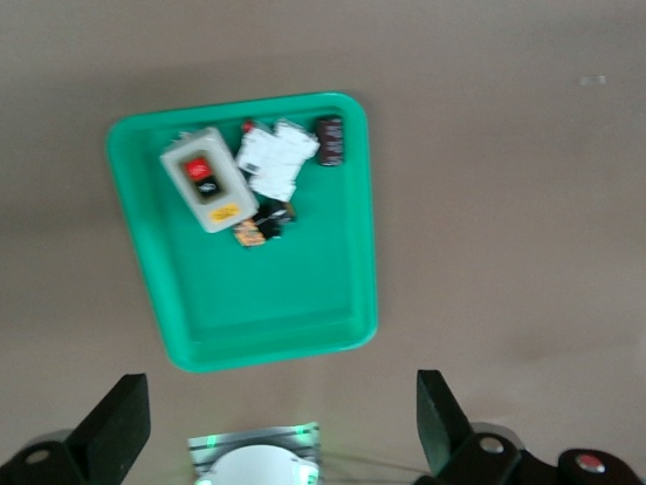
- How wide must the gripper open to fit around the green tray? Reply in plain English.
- To fit around the green tray, the fingers should spread 26.6 cm.
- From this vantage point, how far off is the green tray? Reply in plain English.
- The green tray appears at a camera distance of 57.5 cm.
